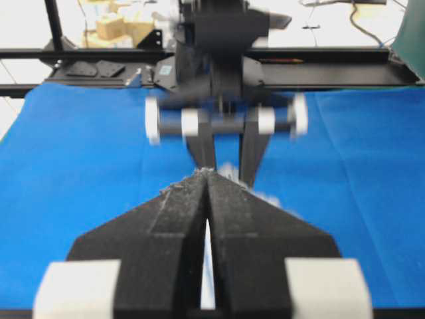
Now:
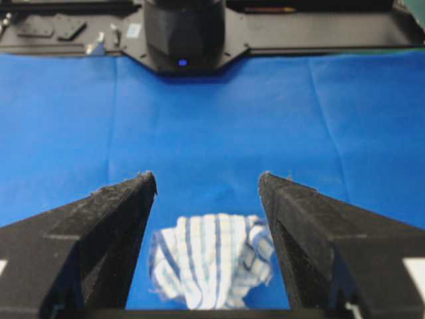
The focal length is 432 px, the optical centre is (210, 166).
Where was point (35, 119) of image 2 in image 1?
[81, 130]
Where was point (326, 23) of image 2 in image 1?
[330, 69]
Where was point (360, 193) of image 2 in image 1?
[362, 188]
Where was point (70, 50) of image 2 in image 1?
[112, 83]
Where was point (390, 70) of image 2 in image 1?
[387, 102]
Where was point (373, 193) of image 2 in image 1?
[374, 189]
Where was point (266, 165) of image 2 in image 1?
[280, 167]
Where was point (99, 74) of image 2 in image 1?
[135, 101]
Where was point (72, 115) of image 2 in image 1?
[112, 128]
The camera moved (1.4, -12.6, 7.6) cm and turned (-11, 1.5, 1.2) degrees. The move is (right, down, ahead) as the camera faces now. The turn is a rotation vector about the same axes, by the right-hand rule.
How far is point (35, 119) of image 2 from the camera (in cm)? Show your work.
In image 1: (81, 130)
Lens distortion: small
Corrected for the turn = (81, 130) rotated by (11, -1.5, -1.2) degrees = (62, 46)
Parallax in y = 46 - 119 = -73 px
Pixels from centre = 46 - 166 = -120 px
Depth = (focal length × move down - pixels from centre × move ahead) / parallax = (432 × (-12.6) - (-120) × 7.6) / (-73) = (-5443.2 - (-912)) / (-73) = -4531.2 / (-73) = 62.1 cm
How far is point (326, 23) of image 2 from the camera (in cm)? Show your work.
In image 1: (330, 69)
Lens distortion: small
Corrected for the turn = (330, 69) rotated by (11, -1.5, -1.2) degrees = (322, -25)
Parallax in y = -25 - 23 = -48 px
Pixels from centre = -25 - 166 = -191 px
Depth = (focal length × move down - pixels from centre × move ahead) / parallax = (432 × (-12.6) - (-191) × 7.6) / (-48) = (-5443.2 - (-1451.6)) / (-48) = -3991.6 / (-48) = 83.2 cm
